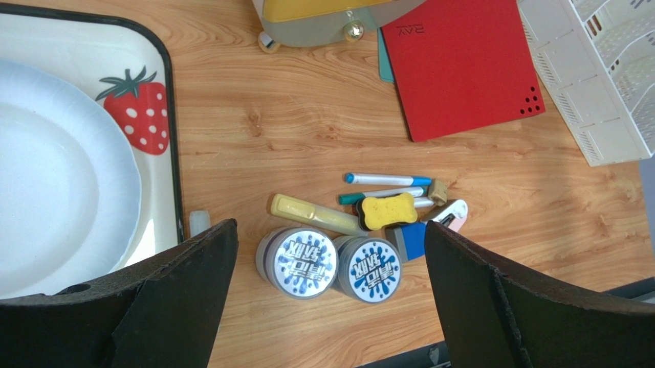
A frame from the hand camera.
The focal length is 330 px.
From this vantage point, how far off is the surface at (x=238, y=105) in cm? 35.8
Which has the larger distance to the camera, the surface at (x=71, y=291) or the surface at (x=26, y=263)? surface at (x=26, y=263)
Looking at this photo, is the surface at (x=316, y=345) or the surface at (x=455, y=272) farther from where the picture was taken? surface at (x=316, y=345)
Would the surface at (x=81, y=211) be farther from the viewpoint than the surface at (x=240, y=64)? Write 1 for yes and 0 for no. 0
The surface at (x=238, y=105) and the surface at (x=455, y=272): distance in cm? 30.9
